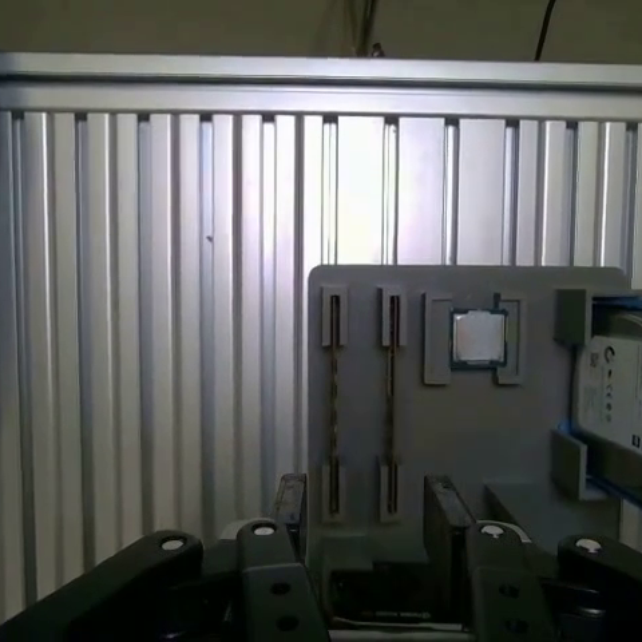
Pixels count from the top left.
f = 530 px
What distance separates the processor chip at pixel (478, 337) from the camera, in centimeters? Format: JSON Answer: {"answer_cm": 32.8}
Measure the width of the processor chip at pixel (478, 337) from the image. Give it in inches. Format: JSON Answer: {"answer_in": 1.3}
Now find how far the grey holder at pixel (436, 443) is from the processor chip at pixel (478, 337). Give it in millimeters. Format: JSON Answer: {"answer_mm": 74}
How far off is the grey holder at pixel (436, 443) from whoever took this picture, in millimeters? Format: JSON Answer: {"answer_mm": 343}
